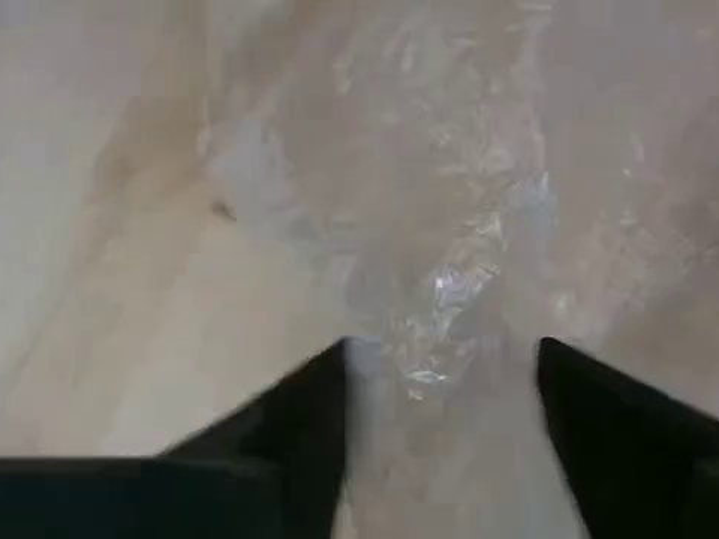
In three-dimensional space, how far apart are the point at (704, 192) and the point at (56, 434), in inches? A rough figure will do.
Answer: 10 in.
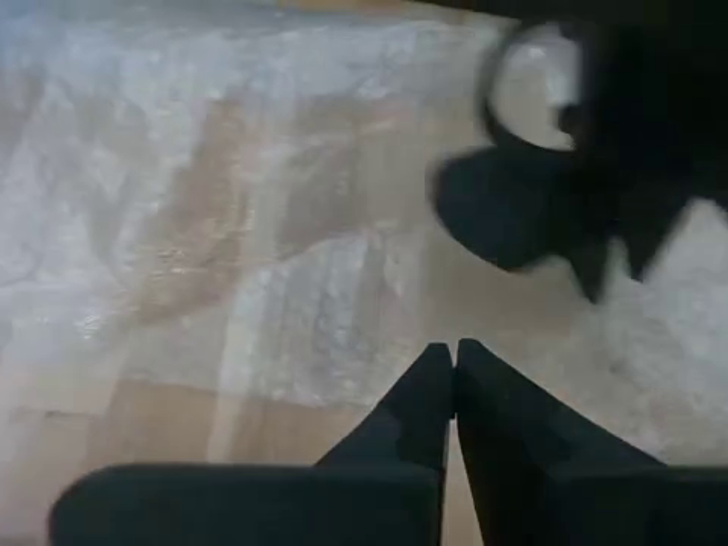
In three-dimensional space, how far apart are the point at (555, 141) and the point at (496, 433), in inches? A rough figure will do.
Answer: 12 in.
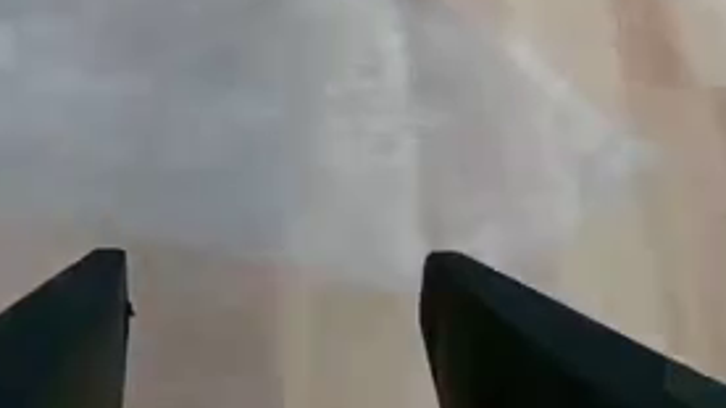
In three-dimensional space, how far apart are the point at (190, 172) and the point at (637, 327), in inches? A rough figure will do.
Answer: 6 in.
